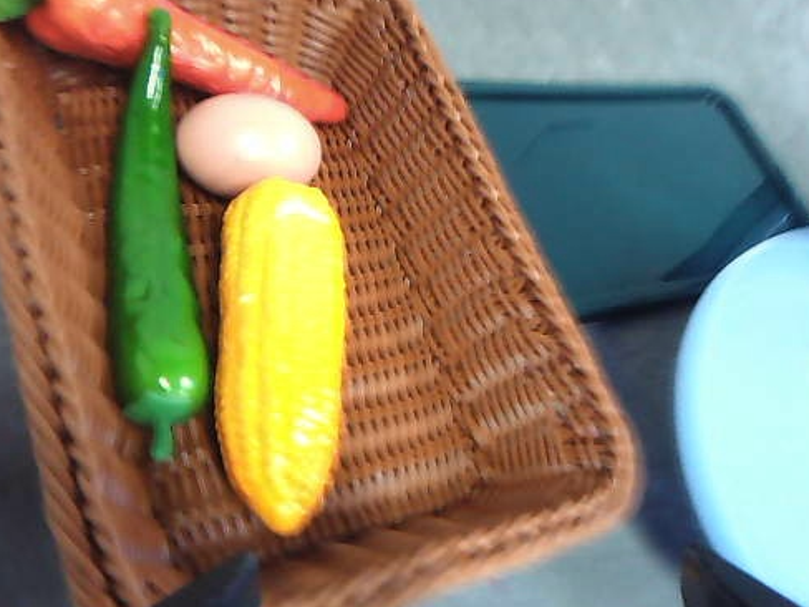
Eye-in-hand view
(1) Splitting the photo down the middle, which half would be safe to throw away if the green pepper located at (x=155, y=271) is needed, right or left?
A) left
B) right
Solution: B
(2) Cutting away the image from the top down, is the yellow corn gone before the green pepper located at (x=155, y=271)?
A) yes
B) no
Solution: B
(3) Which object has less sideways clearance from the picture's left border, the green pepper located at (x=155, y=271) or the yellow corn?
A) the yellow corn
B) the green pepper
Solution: B
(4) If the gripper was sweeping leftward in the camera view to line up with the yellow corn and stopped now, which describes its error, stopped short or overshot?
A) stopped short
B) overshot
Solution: A
